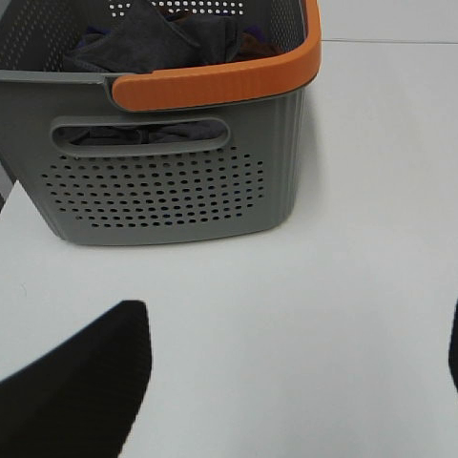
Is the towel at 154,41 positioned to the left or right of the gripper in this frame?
Left

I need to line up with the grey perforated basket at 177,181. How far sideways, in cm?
Left by 9.3 cm

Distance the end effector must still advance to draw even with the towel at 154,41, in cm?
40.3 cm

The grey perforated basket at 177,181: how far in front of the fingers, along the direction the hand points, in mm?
256 mm

